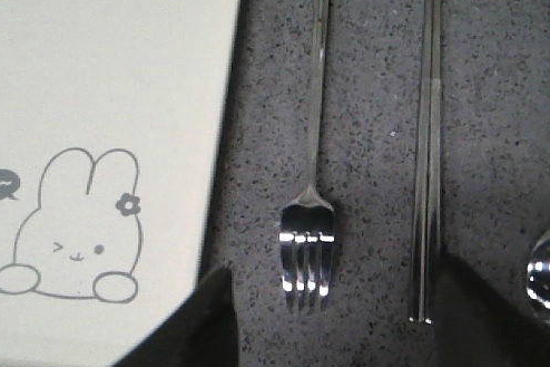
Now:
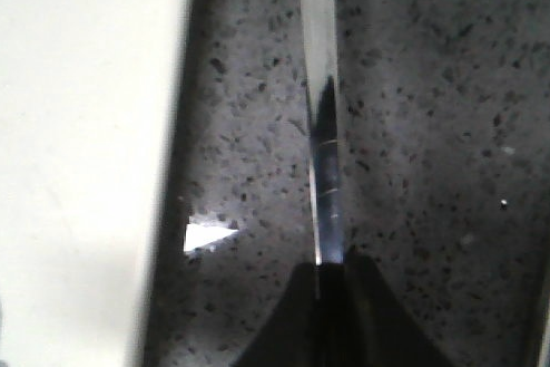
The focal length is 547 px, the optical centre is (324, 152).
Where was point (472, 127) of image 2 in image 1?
[373, 62]
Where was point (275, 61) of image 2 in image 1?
[277, 43]
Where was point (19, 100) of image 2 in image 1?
[155, 70]
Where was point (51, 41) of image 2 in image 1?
[172, 44]
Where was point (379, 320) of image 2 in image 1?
on the gripper
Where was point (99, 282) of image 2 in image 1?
[192, 150]
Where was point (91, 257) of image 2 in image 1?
[188, 138]
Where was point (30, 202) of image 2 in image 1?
[158, 115]
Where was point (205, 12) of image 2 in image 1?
[243, 26]
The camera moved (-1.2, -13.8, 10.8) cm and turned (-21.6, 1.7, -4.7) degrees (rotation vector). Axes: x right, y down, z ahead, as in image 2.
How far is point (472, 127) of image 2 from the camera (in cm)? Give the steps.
In image 1: (373, 62)
Lens distortion: small
Corrected for the turn = (373, 62) rotated by (21.6, -1.7, 4.7) degrees = (380, -170)
Shift in y = -170 - 127 = -297 px
Pixels from centre = -170 - 152 = -322 px
Depth = (focal length * move down - pixels from centre * move ahead) / shift = (547 * (-13.8) - (-322) * 10.8) / (-297) = (-7548.6 - (-3477.6)) / (-297) = -4071 / (-297) = 13.7 cm
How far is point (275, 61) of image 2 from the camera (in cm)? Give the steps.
In image 1: (277, 43)
Lens distortion: small
Corrected for the turn = (277, 43) rotated by (21.6, -1.7, 4.7) degrees = (271, -207)
Shift in y = -207 - 61 = -268 px
Pixels from centre = -207 - 152 = -359 px
Depth = (focal length * move down - pixels from centre * move ahead) / shift = (547 * (-13.8) - (-359) * 10.8) / (-268) = (-7548.6 - (-3877.2)) / (-268) = -3671.4 / (-268) = 13.7 cm
